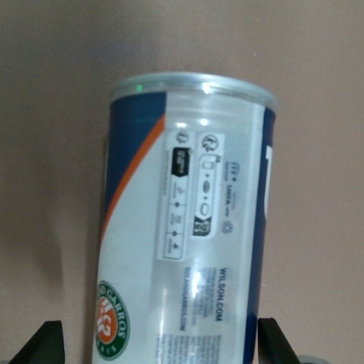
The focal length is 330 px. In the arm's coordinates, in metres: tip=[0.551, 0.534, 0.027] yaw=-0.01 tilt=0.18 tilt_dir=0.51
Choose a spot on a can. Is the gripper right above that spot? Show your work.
Can: pixel (185, 256)
Where the gripper would land: (161, 326)
Error right in the image ≈ 0.005 m
Error up in the image ≈ 0.043 m
Image right, in the arm's axes = (cos(yaw), sin(yaw)) = (cos(-0.01), sin(-0.01)) = (1.000, -0.010)
Image up, in the arm's axes = (-sin(yaw), cos(yaw)) = (0.010, 1.000)
Move = error right × image right + error up × image up = 0.005 × (1.000, -0.010) + 0.043 × (0.010, 1.000) = (0.005, 0.043) m
Goal = tip + move = (0.551, 0.534) + (0.005, 0.043) = (0.556, 0.577) m
Length of the move = √(0.005² + 0.043²) = 0.043 m
Lined up (within 0.02 m)? 0.043 ≥ 0.02, so no
